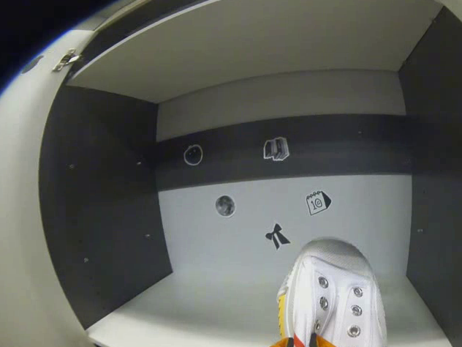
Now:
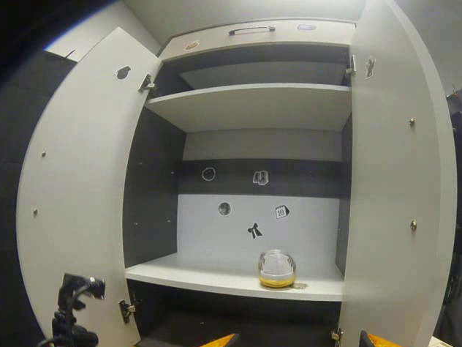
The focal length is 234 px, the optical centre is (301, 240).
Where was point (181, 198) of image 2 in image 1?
[163, 196]
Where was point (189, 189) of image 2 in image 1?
[172, 182]
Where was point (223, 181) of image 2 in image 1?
[218, 163]
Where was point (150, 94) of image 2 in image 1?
[74, 68]
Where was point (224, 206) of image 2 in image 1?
[223, 202]
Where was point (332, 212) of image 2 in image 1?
[400, 198]
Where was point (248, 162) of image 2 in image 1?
[253, 128]
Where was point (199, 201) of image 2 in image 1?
[187, 198]
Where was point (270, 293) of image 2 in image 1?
out of view
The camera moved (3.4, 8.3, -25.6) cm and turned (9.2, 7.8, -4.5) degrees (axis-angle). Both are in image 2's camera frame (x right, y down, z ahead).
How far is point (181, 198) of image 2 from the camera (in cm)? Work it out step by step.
Same point in image 1: (163, 196)
Lens distortion: too large to triangulate
Depth ≈ 64.1 cm
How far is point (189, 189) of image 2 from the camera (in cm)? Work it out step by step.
Same point in image 1: (172, 182)
Lens distortion: too large to triangulate
Depth ≈ 63.9 cm
